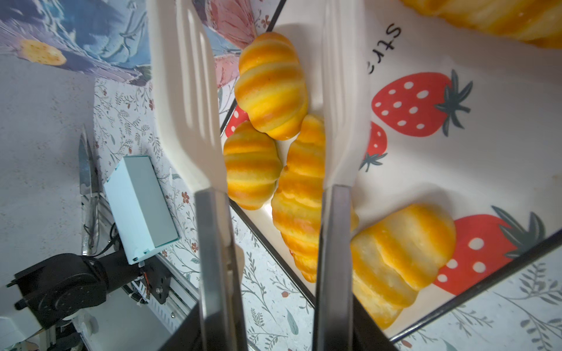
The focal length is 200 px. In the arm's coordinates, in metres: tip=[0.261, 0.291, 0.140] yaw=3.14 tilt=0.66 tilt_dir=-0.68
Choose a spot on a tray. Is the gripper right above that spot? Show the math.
Tray: at (486, 171)
Where the gripper would land: (338, 216)
Gap right in the image ≈ 0.104 m
Gap up in the image ≈ 0.046 m
Image right, in the arm's axes = (cos(yaw), sin(yaw)) = (cos(3.14), sin(3.14)) = (-1.000, 0.002)
Image up, in the arm's axes = (-sin(yaw), cos(yaw)) = (-0.002, -1.000)
Move = gap right × image right + gap up × image up = 0.104 × (-1.000, 0.002) + 0.046 × (-0.002, -1.000) = (-0.104, -0.046) m
Target = tip + move = (0.261, 0.291) + (-0.104, -0.046) = (0.157, 0.245) m
Length of the move = √((-0.104)² + (-0.046)²) = 0.114 m
Lined up (within 0.02 m)? 0.114 ≥ 0.02, so no
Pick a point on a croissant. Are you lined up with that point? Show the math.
Croissant: at (252, 161)
Where the gripper would land: (338, 216)
Gap right in the image ≈ -0.075 m
Gap up in the image ≈ 0.052 m
Image right, in the arm's axes = (cos(yaw), sin(yaw)) = (cos(3.14), sin(3.14)) = (-1.000, 0.002)
Image up, in the arm's axes = (-sin(yaw), cos(yaw)) = (-0.002, -1.000)
Move = gap right × image right + gap up × image up = -0.075 × (-1.000, 0.002) + 0.052 × (-0.002, -1.000) = (0.075, -0.052) m
Target = tip + move = (0.261, 0.291) + (0.075, -0.052) = (0.336, 0.239) m
Length of the move = √(0.075² + (-0.052)²) = 0.091 m
Lined up (within 0.02 m)? 0.091 ≥ 0.02, so no
